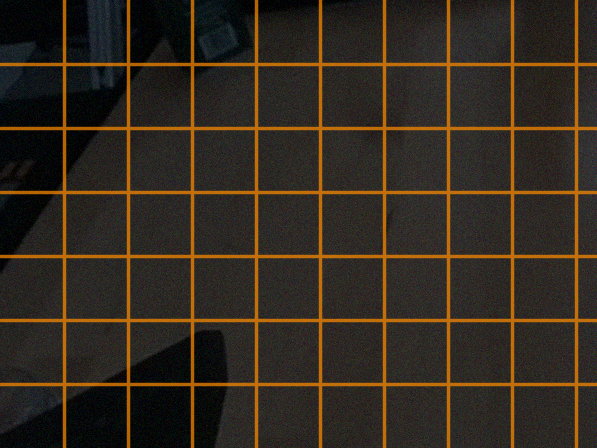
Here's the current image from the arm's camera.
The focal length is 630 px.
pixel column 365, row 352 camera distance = 0.277 m.
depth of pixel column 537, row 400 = 0.237 m.
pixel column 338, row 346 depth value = 0.284 m.
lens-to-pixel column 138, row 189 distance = 0.420 m.
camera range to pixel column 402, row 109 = 0.413 m.
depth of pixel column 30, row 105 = 2.572 m.
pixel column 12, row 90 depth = 2.721 m.
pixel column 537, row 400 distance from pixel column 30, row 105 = 2.637 m.
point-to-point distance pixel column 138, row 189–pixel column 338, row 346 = 0.196 m.
